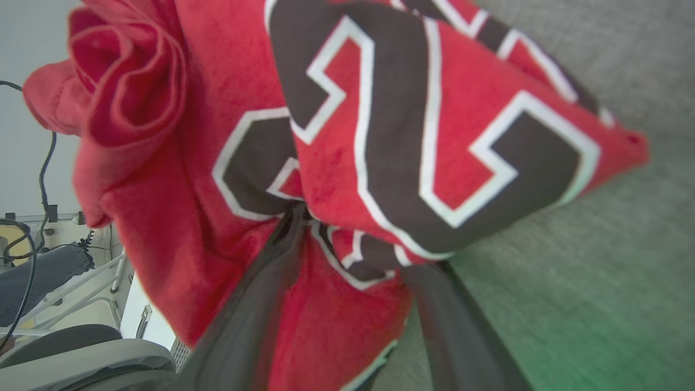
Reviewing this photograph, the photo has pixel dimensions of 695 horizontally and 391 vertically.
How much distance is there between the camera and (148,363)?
264 mm

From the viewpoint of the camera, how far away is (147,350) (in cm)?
26.8

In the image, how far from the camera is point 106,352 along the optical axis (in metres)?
0.233
